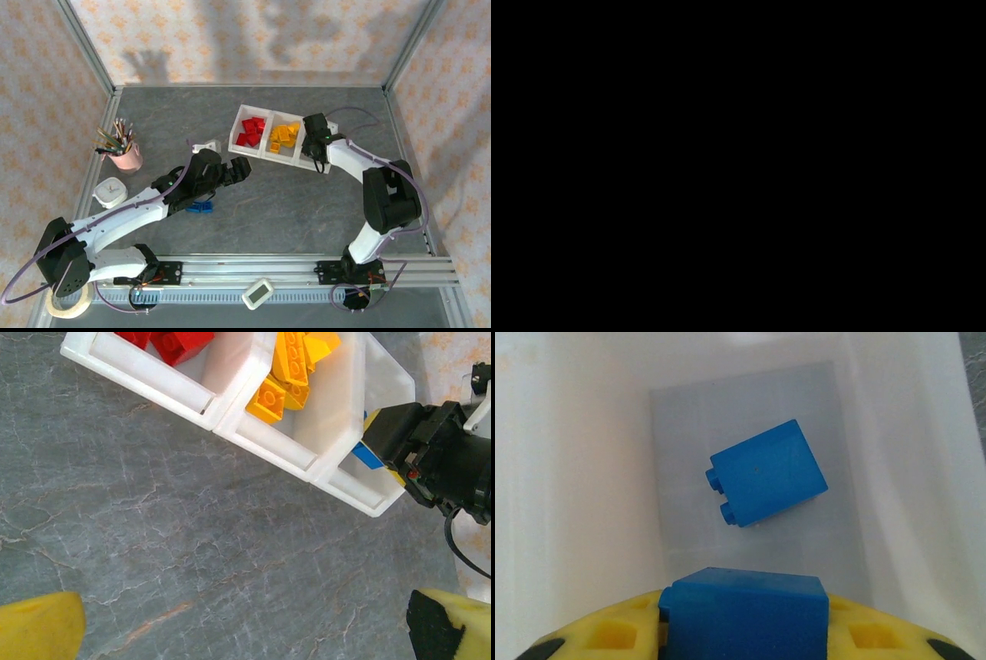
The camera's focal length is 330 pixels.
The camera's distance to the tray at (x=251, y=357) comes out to 24.6 centimeters.
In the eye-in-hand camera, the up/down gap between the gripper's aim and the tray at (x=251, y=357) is 5.0 centimeters up.
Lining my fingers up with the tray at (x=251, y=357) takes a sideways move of 0.5 centimeters to the right.
